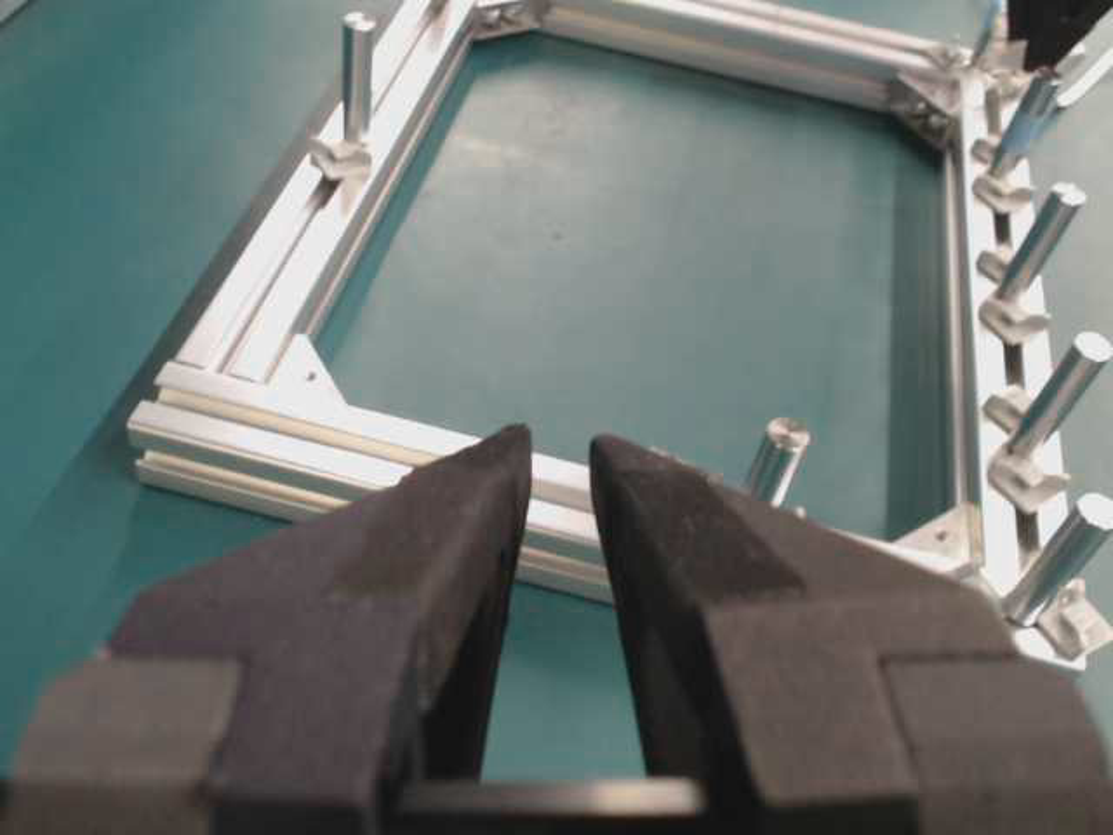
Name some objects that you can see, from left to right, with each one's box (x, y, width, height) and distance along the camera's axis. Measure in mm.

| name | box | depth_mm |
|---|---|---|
| aluminum profile frame | [129, 0, 939, 600] | 362 |
| metal rod | [343, 12, 33, 132] | 415 |
| metal rod | [746, 418, 64, 88] | 305 |
| metal rod | [990, 70, 69, 107] | 460 |
| metal rod | [996, 183, 91, 118] | 400 |
| metal rod | [1002, 494, 111, 132] | 304 |
| metal rod | [1009, 332, 104, 126] | 345 |

